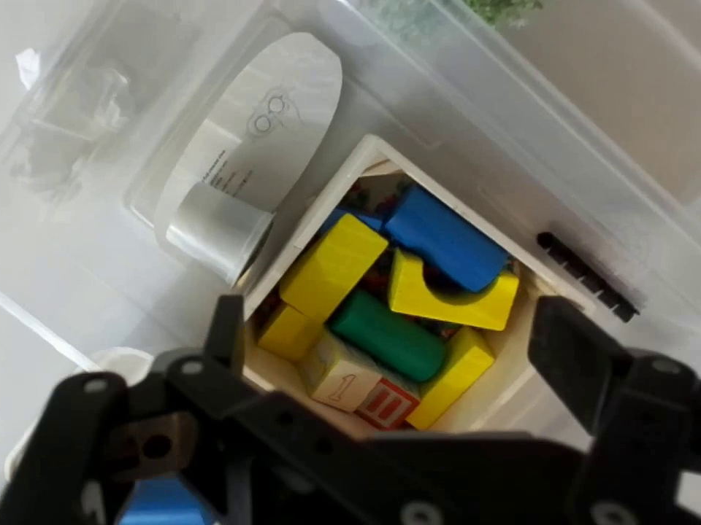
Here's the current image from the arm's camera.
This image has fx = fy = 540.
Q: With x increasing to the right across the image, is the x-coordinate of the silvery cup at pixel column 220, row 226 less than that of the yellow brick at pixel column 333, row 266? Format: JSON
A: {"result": "yes"}
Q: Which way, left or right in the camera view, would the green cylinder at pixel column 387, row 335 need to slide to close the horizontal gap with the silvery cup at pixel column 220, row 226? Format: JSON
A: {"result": "left"}
